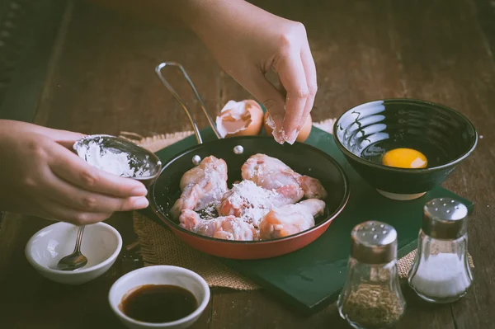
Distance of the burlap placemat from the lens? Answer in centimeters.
The depth is 84.7 cm.
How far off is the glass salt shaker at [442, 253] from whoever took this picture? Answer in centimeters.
76.0 cm.
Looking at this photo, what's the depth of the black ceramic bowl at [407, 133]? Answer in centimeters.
94.2 cm from the camera.
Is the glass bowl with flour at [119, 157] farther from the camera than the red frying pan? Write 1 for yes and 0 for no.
0
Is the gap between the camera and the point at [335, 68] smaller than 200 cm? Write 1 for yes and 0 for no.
1
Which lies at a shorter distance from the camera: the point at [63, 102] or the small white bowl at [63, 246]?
The small white bowl at [63, 246] is closer to the camera.
